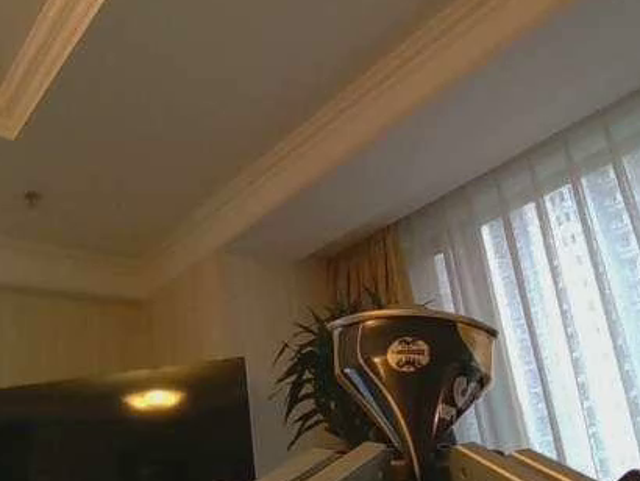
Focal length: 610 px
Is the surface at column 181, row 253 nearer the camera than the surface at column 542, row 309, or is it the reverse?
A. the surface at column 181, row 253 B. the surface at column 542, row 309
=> B
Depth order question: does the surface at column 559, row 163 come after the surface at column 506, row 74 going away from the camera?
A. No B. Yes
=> B
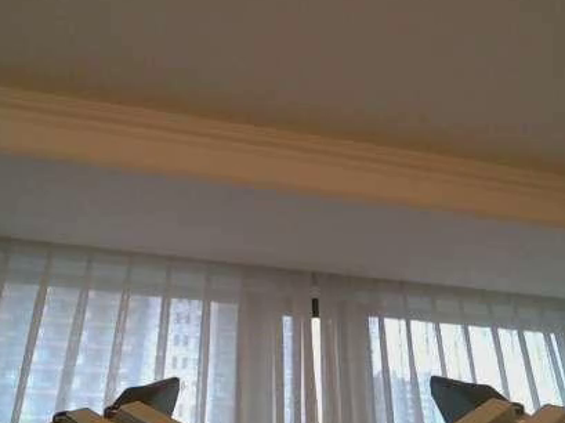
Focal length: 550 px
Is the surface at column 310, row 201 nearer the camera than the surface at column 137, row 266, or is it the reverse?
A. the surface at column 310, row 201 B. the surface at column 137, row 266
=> A
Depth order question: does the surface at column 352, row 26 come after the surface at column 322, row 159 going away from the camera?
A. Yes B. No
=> B
